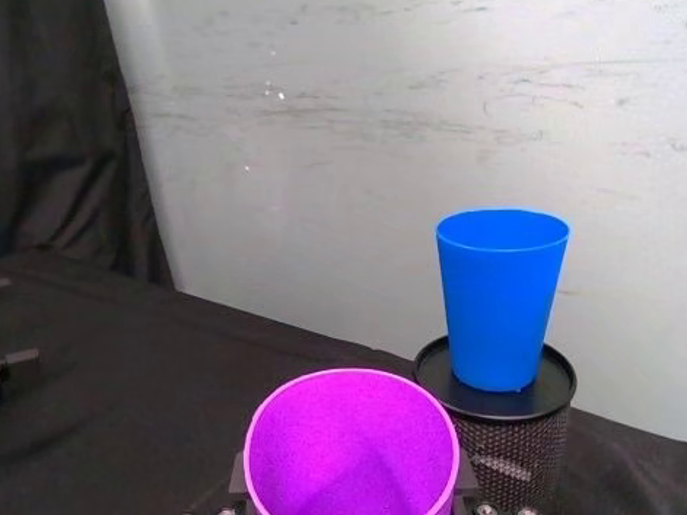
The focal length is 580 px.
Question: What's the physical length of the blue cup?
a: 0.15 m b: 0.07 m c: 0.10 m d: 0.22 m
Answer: c

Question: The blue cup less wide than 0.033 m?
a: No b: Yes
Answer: a

